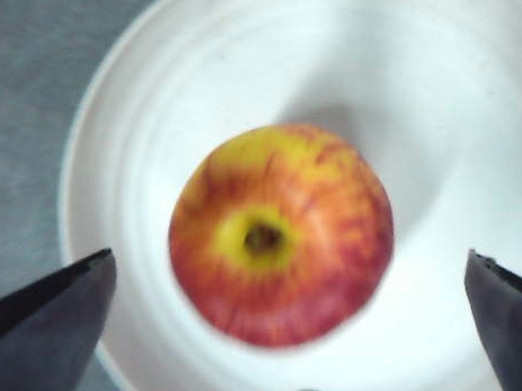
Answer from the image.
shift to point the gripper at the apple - Left: 0.2 inches, up: 0.1 inches.
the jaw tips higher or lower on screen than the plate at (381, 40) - Lower.
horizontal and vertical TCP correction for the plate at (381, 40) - Right: 1.2 inches, up: 1.8 inches.
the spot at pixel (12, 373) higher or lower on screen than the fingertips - Lower.
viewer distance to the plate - 7.8 inches.
